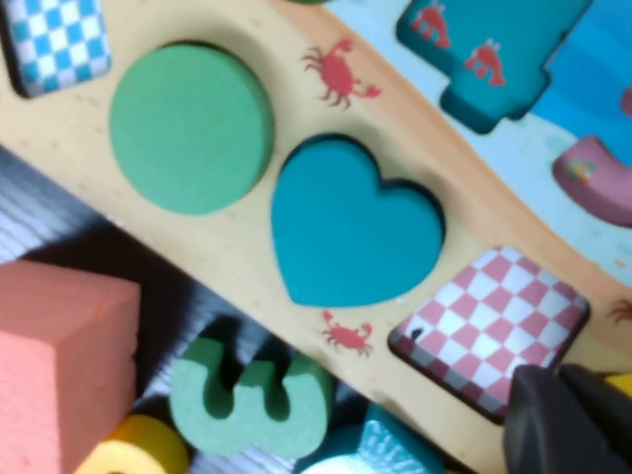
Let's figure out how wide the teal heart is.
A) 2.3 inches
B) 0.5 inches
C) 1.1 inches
C) 1.1 inches
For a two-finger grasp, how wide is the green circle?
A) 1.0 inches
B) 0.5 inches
A) 1.0 inches
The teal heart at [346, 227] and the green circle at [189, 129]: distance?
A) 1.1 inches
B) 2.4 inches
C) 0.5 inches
A) 1.1 inches
